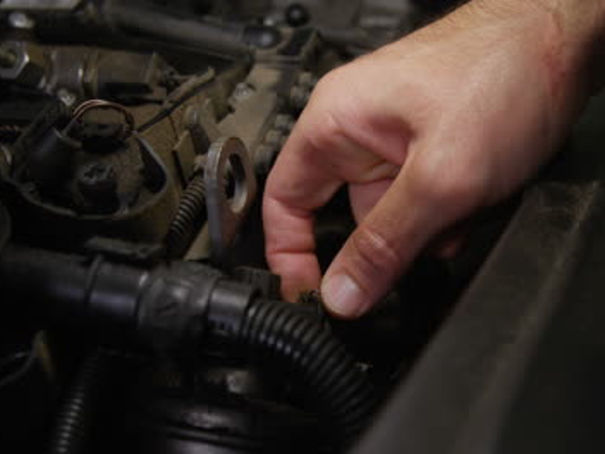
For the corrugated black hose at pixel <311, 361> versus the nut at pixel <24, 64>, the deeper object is the nut.
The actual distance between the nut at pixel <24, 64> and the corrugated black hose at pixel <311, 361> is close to 9.5 in.
